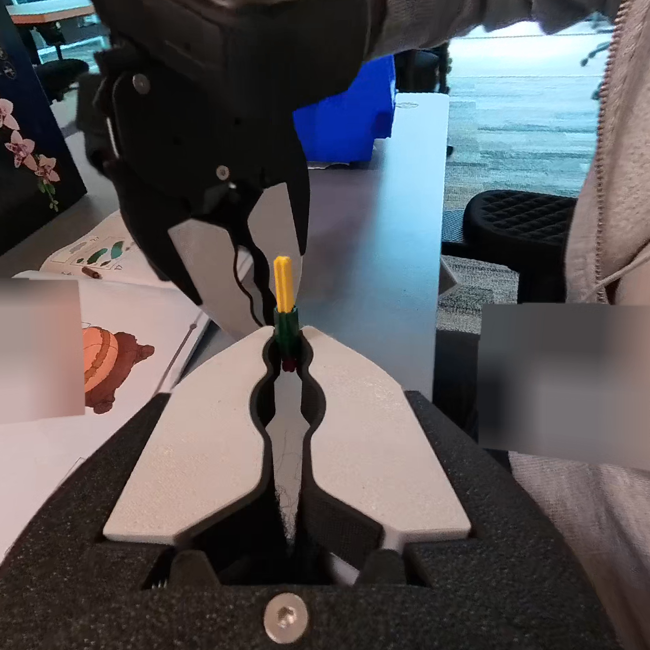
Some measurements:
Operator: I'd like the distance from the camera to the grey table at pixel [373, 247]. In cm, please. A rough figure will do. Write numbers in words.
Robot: Thirty-three centimetres
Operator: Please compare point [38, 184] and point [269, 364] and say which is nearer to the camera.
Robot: Point [269, 364]
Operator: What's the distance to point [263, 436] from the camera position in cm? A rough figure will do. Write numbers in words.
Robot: Eight centimetres
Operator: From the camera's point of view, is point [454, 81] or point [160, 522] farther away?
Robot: Point [454, 81]
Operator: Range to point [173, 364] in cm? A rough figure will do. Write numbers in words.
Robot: Twenty-two centimetres
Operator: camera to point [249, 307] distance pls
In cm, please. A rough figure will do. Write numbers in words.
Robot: Twenty centimetres
